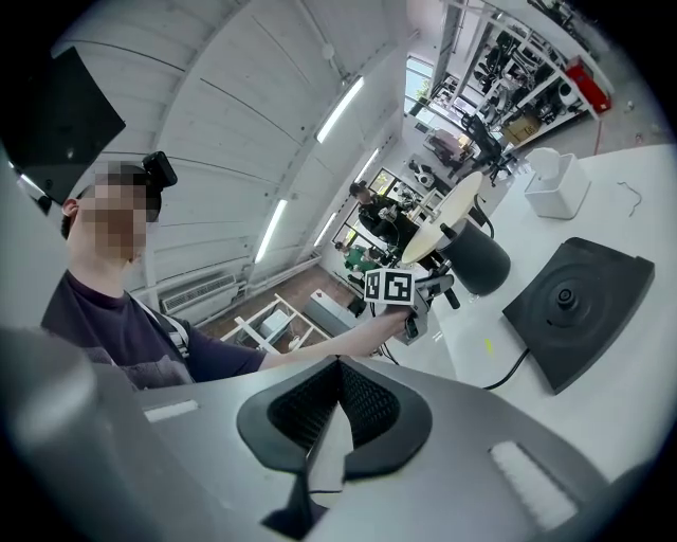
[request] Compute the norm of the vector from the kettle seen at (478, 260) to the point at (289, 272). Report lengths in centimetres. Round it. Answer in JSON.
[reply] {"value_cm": 457}
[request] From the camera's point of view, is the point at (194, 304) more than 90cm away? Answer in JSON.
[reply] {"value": true}
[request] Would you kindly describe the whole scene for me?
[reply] A person in a dark T-shirt, with a small device strapped to their head, holds a gripper bearing black-and-white square markers near a dark, rounded vessel. On the white table are a flat black base with a round connector and a cord, and a white tissue box. Behind them is a bright room with strip lights, other people, and shelves full of equipment.
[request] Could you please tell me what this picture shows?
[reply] A wide-angle view past a gripper's jaws shows a person with a blurred face reaching out beside a white table in a workshop-like room.
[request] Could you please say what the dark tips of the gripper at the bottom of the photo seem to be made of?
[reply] They seem to be made of black rubber or a similar soft plastic.
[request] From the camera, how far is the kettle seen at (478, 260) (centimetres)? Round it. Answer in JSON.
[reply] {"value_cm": 28}
